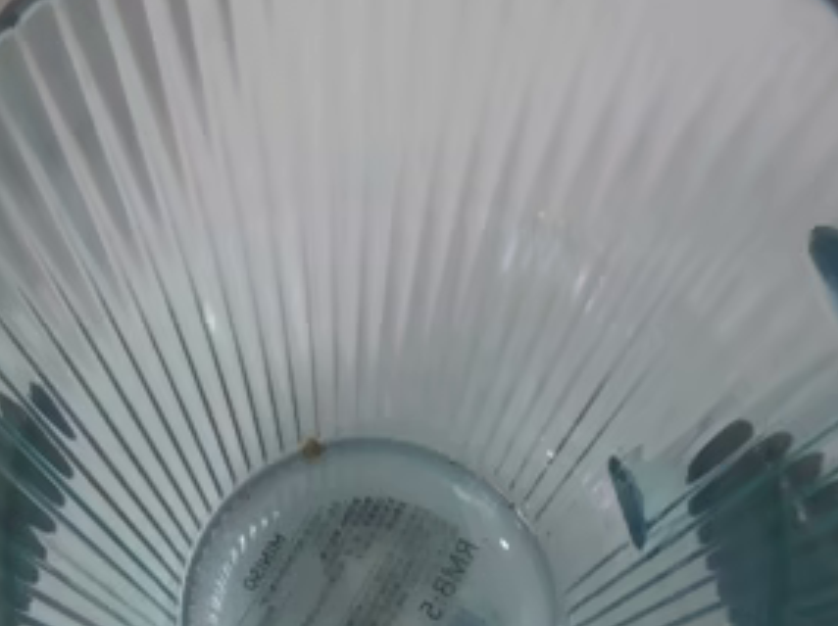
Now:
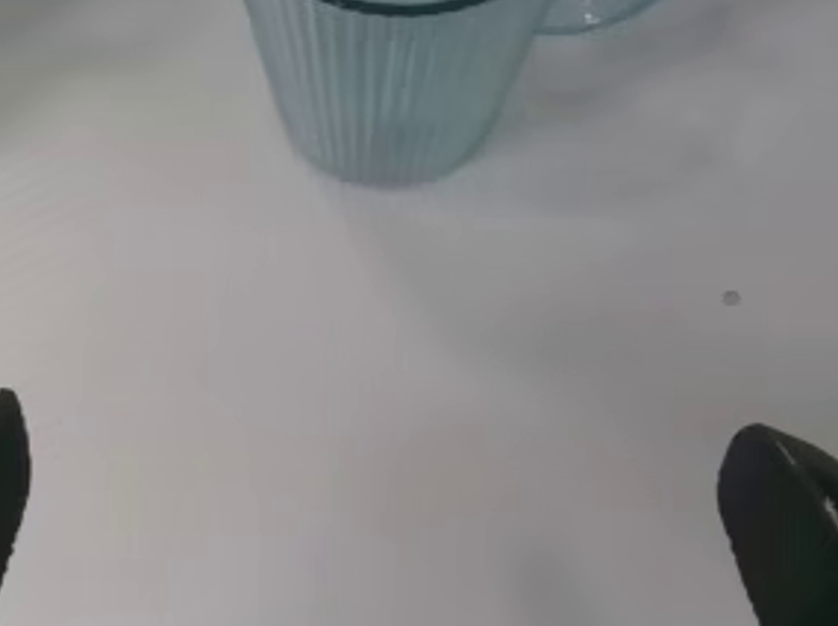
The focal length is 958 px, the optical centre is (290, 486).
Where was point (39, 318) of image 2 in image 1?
out of view
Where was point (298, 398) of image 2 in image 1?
out of view
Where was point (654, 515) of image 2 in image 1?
out of view
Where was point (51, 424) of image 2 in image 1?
out of view
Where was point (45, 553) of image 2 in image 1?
out of view
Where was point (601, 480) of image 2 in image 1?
out of view
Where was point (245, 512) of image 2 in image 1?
out of view
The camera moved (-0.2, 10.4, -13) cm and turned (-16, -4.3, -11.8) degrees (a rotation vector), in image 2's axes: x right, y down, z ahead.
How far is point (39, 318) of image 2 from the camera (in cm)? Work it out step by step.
Same point in image 1: out of view, so can't triangulate
Depth by eye ≈ 29.9 cm
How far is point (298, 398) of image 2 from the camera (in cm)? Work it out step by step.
Same point in image 1: out of view, so can't triangulate
Depth by eye ≈ 29.4 cm
